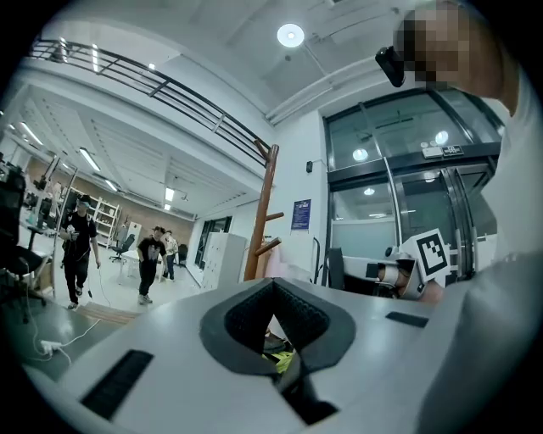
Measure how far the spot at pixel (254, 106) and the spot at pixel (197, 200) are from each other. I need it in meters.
3.37
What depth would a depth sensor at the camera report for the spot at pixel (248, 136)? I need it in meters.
2.51
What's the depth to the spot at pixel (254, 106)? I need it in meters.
2.86
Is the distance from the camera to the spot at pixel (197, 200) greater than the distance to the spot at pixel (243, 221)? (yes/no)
yes
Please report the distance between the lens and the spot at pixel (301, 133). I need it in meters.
2.50
